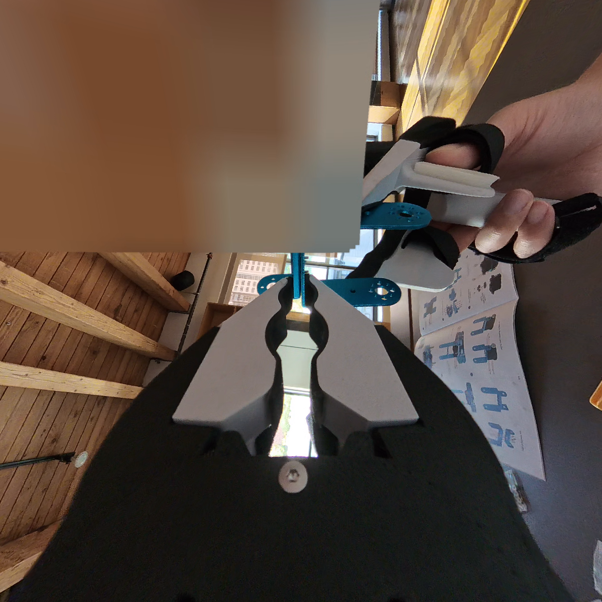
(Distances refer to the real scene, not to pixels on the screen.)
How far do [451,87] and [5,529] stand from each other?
596.0 cm

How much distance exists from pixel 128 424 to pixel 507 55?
0.671 meters

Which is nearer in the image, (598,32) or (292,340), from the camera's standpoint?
(598,32)

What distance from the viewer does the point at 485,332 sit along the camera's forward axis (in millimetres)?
370

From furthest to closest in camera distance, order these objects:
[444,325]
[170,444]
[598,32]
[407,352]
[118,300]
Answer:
1. [118,300]
2. [444,325]
3. [598,32]
4. [407,352]
5. [170,444]

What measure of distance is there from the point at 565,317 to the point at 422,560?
347 millimetres

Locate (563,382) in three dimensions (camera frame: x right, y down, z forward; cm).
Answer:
(27.3, 8.4, 26.2)

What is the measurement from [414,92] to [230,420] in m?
6.085

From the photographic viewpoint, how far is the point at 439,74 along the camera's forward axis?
3454 mm

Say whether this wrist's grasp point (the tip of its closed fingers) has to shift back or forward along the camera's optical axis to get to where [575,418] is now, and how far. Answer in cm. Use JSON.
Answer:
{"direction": "forward", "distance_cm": 9.4}

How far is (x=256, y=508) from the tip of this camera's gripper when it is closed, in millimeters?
119

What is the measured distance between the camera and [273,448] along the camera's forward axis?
3281 mm

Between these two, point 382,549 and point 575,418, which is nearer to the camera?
point 382,549

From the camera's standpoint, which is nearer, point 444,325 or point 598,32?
point 598,32

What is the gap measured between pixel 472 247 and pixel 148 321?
12.295 ft

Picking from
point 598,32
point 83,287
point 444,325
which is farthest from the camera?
point 83,287

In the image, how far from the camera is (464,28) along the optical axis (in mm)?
2869

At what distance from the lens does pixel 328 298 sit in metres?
0.111

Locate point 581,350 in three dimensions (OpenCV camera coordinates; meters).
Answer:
(0.276, 0.049, 0.249)

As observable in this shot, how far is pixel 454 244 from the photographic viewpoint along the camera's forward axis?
0.574 ft

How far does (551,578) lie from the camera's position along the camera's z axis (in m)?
0.041

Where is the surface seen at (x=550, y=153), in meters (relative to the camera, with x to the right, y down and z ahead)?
(0.152, -0.090, 0.154)

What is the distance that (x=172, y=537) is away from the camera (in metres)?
0.043

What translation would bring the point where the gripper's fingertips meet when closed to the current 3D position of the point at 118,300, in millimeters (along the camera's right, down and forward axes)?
(-1970, 6, 2577)

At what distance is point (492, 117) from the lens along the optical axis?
0.156 m

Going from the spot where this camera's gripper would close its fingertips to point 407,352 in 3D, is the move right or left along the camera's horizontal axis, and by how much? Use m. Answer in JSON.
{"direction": "right", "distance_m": 0.036}

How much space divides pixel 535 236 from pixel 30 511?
11.496 ft
